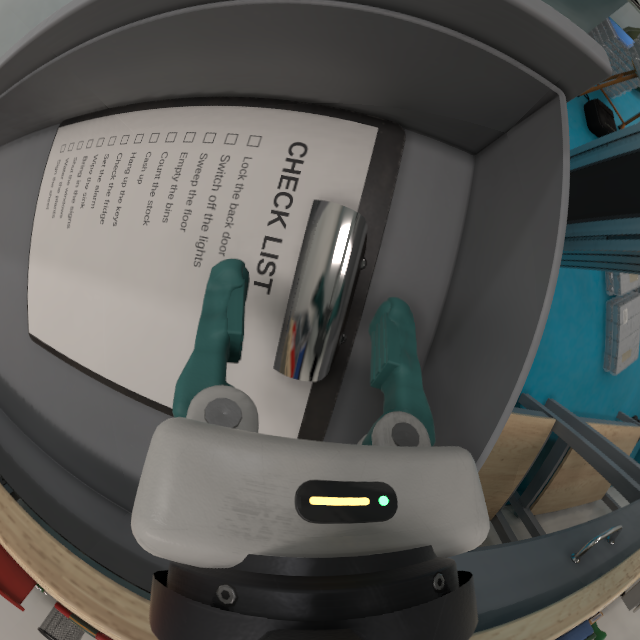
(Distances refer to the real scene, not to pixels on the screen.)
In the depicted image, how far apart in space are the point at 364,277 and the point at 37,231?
29.8 cm

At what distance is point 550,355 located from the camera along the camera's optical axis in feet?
2.893

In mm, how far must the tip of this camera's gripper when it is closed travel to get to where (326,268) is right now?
23

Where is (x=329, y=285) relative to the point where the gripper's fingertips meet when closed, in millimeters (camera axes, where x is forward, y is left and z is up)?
(16, -8, 8)

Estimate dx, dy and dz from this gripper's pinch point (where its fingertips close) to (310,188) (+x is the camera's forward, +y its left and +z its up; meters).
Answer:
(0.019, 0.002, 0.064)

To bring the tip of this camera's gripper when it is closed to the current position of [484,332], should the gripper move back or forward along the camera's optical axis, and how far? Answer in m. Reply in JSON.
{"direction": "back", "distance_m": 0.019}

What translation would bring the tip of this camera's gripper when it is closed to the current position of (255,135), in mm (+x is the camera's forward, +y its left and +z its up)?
(13, 35, 100)

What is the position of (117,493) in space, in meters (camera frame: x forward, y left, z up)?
(0.210, 0.230, -0.197)

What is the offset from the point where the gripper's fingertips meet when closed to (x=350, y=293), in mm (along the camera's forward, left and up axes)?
(22, -19, 5)

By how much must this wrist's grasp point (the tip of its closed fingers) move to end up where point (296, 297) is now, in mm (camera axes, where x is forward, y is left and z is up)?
(26, 10, 3)

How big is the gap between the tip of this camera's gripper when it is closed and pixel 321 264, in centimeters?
2.5

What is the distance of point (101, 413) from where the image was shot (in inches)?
7.35

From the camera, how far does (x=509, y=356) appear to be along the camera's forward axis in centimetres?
8.3

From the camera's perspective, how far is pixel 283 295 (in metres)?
0.154

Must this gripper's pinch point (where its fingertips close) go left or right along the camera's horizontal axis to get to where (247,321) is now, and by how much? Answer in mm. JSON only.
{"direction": "left", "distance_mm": 39}

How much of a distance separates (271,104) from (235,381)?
176 mm

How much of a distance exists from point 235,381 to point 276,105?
0.576ft

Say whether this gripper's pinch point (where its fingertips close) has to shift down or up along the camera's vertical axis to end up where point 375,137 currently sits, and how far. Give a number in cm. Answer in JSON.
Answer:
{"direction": "up", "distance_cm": 9.6}

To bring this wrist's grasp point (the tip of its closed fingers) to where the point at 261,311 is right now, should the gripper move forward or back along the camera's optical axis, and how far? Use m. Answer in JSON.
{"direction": "forward", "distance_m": 0.034}

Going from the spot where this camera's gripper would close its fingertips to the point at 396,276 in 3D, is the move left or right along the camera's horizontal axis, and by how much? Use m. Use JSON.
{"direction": "right", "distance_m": 0.047}
